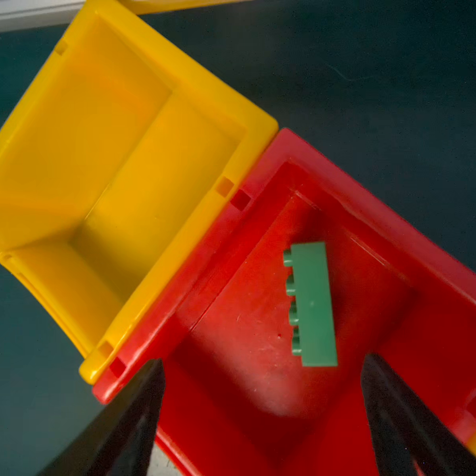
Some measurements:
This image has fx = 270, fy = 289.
side shift to align with the yellow container seen at (123, 152) ... Left: 9 centimeters
fingertips → the green brick seen at (311, 313) ... 6 centimeters
estimated depth of the yellow container seen at (123, 152) ... 20 centimeters
vertical TCP jog to the yellow container seen at (123, 152) in wrist frame ... Up: 4 centimeters
